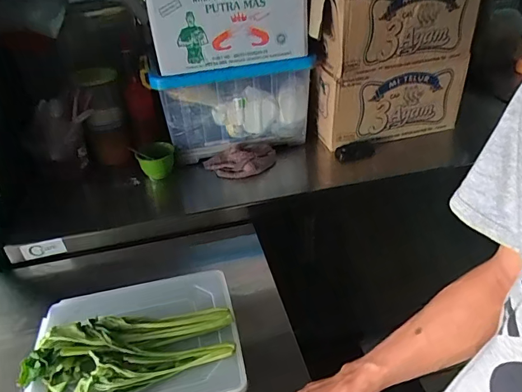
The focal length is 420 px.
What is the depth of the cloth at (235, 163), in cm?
115.5
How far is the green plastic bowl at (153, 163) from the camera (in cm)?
115.2
